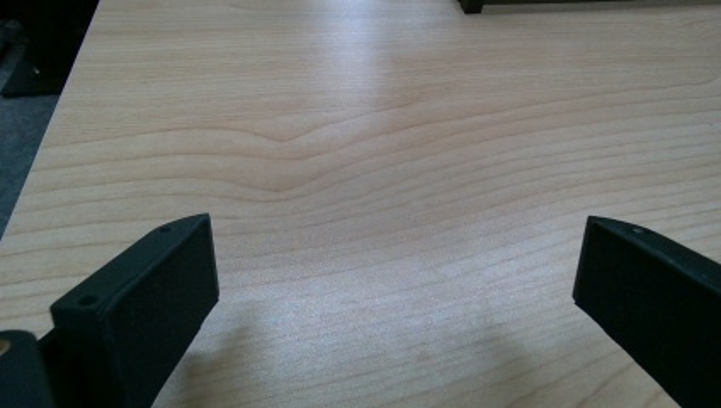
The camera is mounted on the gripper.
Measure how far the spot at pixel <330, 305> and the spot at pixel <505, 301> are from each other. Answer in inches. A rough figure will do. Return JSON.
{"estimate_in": 2}
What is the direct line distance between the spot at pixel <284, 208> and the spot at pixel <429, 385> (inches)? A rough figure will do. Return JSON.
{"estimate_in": 3}
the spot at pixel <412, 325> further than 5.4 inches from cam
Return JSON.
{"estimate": false}
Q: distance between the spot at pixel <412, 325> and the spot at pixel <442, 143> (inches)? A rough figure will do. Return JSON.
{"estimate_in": 3}
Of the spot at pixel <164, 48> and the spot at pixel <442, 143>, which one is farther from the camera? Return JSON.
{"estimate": "spot at pixel <164, 48>"}
